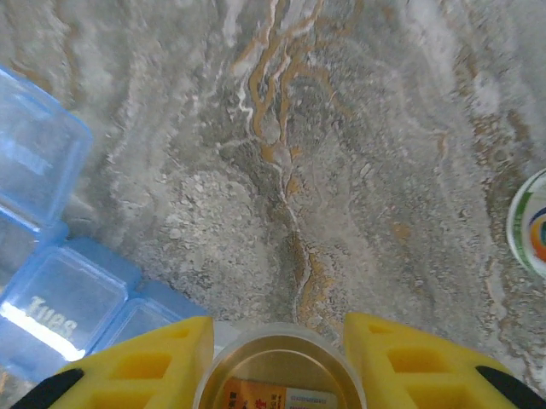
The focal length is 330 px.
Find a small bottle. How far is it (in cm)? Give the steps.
Position in the image: (277, 375)
Edge pixels: (211, 365), (350, 365)
Size in the image = 350 − 211 = 139 px
Physical size ≈ 3.1 cm
Depth = focal length × physical size / size in the image = 330 × 3.1 / 139 = 7.4 cm
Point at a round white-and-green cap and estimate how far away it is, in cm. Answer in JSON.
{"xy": [533, 223], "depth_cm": 12.7}
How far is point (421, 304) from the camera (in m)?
0.14
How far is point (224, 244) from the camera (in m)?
0.12
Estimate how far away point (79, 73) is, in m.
0.11
